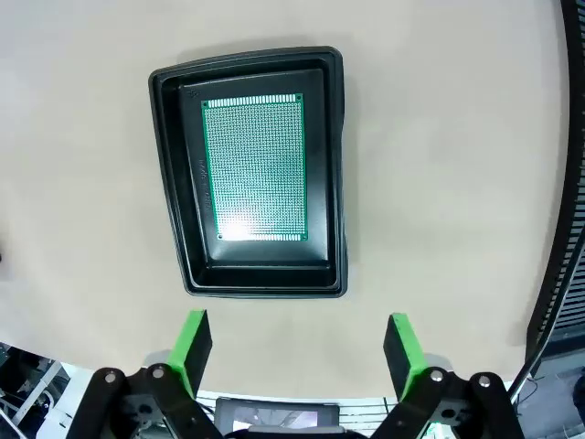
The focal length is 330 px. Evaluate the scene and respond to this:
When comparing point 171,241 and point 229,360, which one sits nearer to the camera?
point 171,241

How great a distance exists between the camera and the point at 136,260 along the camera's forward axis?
310 mm

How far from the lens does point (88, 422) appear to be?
0.220ft

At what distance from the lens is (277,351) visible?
0.34 meters

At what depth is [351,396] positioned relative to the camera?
35.4cm

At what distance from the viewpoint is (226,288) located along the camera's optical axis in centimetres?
27.3

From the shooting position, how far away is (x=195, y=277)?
10.81 inches

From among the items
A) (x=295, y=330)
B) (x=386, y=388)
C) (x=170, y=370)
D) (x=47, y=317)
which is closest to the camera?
(x=170, y=370)

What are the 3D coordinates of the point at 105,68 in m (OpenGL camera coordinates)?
(-0.166, 0.144, -0.234)

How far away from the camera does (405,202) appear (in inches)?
10.03

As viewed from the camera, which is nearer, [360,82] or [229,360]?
[360,82]

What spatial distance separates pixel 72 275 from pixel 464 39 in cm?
46.9

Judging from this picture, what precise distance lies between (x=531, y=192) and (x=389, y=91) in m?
0.16

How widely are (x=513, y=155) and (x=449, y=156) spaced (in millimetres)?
62

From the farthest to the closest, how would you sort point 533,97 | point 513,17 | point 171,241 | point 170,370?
point 171,241 → point 533,97 → point 513,17 → point 170,370

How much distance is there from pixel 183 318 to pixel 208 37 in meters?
0.28

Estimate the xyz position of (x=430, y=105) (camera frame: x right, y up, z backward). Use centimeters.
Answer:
(10.6, 9.4, -22.1)

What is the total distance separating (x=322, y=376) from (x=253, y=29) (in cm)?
34.8

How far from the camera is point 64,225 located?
1.004 ft

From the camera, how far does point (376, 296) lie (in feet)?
0.96

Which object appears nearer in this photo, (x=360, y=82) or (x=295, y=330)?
(x=360, y=82)

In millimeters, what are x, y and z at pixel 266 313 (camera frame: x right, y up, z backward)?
(-25, -83, -315)

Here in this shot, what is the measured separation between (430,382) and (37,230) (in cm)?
42.4
